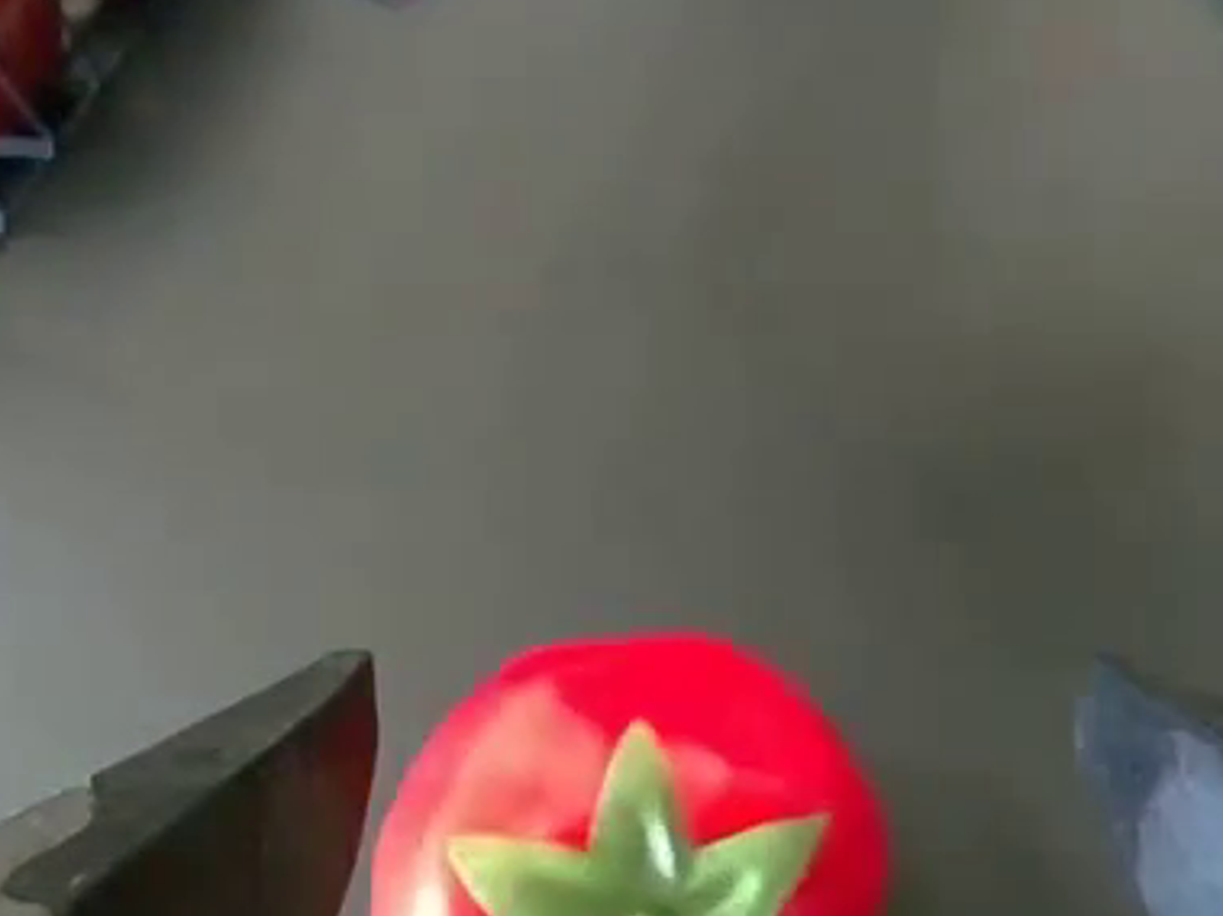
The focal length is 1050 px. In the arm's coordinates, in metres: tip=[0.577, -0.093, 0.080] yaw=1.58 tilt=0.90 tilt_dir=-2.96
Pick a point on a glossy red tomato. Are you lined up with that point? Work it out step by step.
Glossy red tomato: at (630, 911)
Going straight down, the gripper lands at: (748, 729)
Error right in the picture ≈ -0.013 m
Error up in the picture ≈ -0.019 m
Picture right, in the arm's axes = (cos(yaw), sin(yaw)) = (cos(1.58), sin(1.58)) = (-0.009, 1.000)
Picture up, in the arm's axes = (-sin(yaw), cos(yaw)) = (-1.000, -0.009)
Move = error right × picture right + error up × picture up = -0.013 × (-0.009, 1.000) + (-0.019) × (-1.000, -0.009) = (0.019, -0.013) m
Target = tip + move = (0.577, -0.093) + (0.019, -0.013) = (0.596, -0.106) m
Length of the move = √(0.019² + (-0.013)²) = 0.023 m
Lined up (within 0.02 m)? 0.023 ≥ 0.02, so no
